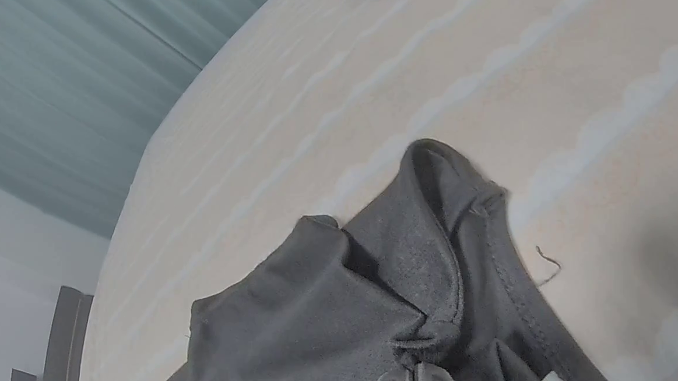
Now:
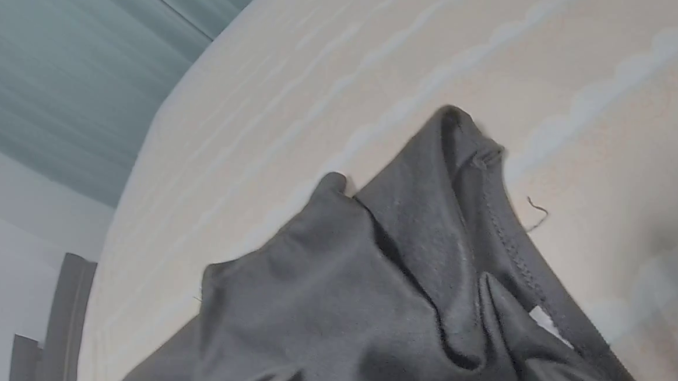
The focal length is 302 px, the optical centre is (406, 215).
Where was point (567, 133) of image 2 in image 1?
[575, 171]
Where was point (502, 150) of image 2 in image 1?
[504, 193]
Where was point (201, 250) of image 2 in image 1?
[192, 293]
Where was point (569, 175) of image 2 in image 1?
[580, 220]
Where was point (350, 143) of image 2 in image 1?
[340, 184]
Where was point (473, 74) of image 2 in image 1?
[468, 106]
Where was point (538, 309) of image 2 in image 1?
[553, 375]
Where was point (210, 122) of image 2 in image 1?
[198, 157]
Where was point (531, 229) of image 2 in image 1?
[543, 283]
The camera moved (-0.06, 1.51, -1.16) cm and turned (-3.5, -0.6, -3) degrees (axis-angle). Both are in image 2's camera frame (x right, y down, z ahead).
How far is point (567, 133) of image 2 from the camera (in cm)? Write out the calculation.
Same point in image 1: (575, 171)
Lens distortion: too large to triangulate
Depth by eye: about 12.0 cm
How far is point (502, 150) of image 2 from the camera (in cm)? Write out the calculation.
Same point in image 1: (504, 193)
Lens distortion: small
Corrected for the turn = (504, 193) rotated by (3.5, 0.6, 3) degrees = (510, 180)
Disparity in y = 180 - 150 = 30 px
Pixels from centre = 180 - 215 = -35 px
Depth = (focal length * move down - pixels from centre * move ahead) / disparity = (302 * 1.51 - (-35) * (-1.16)) / 30 = (456.02 - 40.6) / 30 = 415.42 / 30 = 13.8 cm
